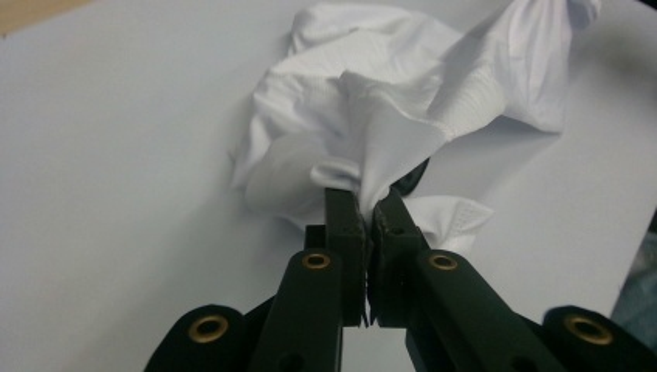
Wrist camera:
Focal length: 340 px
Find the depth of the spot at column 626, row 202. 28.9 centimeters
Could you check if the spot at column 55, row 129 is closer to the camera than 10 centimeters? nope
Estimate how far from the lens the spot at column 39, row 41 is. 29.1 centimeters
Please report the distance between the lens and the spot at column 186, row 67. 29.7 centimeters
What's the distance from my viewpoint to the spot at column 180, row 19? 32.2 centimeters
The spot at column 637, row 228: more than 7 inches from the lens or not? yep
